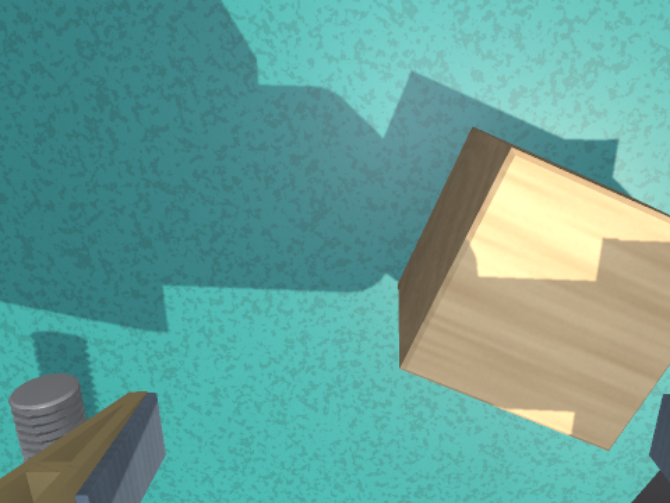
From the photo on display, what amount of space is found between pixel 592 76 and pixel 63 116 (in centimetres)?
13.0

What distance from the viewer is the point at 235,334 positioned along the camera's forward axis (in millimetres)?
146

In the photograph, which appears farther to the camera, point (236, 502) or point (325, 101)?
point (236, 502)

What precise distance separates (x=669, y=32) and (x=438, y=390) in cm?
10.8

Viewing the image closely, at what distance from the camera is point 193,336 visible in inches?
5.82

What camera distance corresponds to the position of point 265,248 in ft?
0.449

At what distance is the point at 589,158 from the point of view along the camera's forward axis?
11.9 cm

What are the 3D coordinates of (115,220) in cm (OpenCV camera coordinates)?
(-5.9, -0.8, 13.9)

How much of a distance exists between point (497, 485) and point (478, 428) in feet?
0.073

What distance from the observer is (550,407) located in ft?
0.302

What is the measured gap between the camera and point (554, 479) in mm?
150

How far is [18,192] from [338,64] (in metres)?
0.092

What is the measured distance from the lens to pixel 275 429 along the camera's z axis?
0.155 meters

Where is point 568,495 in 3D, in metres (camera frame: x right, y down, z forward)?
(0.073, 0.076, 0.151)

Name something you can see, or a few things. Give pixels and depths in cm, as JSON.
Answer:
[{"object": "cube", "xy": [553, 291], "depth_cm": 8.5}]

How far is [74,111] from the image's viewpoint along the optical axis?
0.430 ft

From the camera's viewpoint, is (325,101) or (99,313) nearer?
(325,101)

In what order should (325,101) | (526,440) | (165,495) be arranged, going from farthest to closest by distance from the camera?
(165,495) > (526,440) > (325,101)
